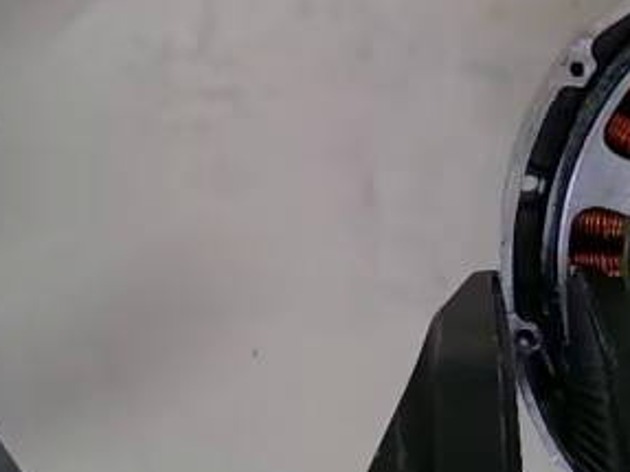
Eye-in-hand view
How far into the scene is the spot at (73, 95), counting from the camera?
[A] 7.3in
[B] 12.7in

A

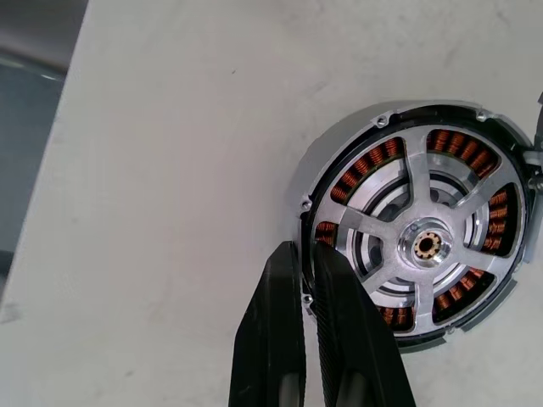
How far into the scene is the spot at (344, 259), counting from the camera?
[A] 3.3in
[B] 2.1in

A

